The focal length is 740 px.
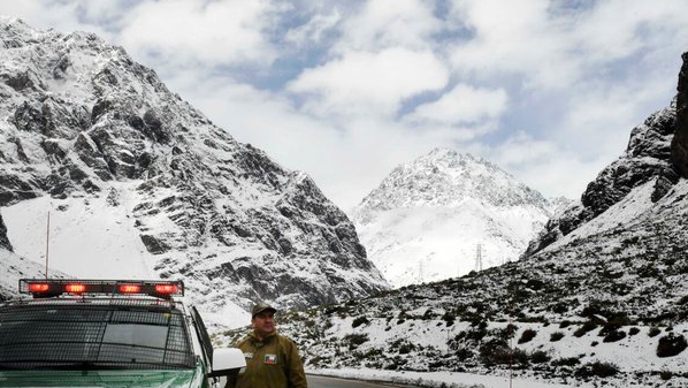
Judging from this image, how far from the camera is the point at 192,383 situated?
492cm

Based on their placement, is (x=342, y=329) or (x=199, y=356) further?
(x=342, y=329)

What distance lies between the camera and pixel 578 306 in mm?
43145

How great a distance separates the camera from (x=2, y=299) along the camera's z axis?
6153 millimetres

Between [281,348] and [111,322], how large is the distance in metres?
1.72

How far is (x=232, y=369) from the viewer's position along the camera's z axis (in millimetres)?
5534

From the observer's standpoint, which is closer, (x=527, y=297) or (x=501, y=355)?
(x=501, y=355)

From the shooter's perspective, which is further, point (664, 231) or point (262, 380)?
point (664, 231)

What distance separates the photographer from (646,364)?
910 inches

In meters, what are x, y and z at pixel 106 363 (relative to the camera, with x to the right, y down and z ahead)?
(-1.67, 1.19, 5.23)

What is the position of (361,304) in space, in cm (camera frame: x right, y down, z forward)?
(147, 908, 6110)

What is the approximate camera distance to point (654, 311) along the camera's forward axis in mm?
37818

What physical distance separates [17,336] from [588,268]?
55.2 m

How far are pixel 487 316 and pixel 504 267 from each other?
92.7 ft

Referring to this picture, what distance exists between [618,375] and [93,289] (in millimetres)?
19905

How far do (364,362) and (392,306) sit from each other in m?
20.8

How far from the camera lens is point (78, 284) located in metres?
6.58

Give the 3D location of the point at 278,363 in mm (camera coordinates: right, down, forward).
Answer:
(-600, 1561, 6863)

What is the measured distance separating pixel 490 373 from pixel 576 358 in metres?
3.16

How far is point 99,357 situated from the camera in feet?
17.6

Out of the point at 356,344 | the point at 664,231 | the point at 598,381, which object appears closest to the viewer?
the point at 598,381

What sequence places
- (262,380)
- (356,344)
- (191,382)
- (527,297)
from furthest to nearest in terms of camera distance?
1. (527,297)
2. (356,344)
3. (262,380)
4. (191,382)

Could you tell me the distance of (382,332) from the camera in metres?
41.7
